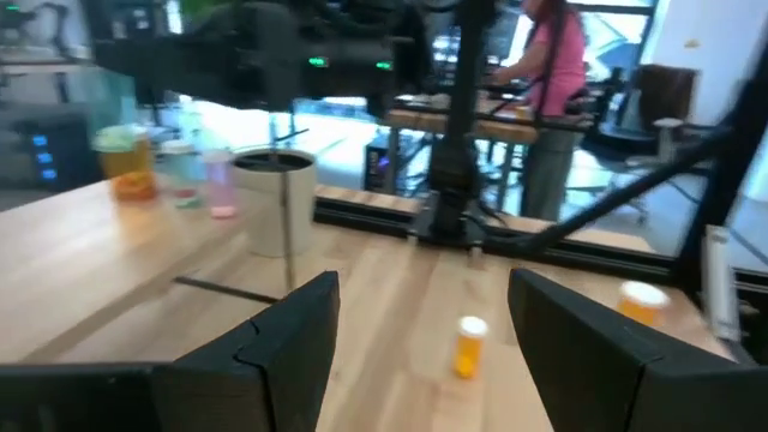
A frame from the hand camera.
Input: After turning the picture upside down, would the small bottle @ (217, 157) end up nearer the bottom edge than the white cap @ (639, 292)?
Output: Yes
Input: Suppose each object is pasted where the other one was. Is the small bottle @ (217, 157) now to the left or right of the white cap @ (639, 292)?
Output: Right
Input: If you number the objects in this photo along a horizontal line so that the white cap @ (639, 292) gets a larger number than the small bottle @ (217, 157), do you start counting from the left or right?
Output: Left
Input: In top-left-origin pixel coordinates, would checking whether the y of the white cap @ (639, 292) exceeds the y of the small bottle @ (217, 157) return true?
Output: Yes
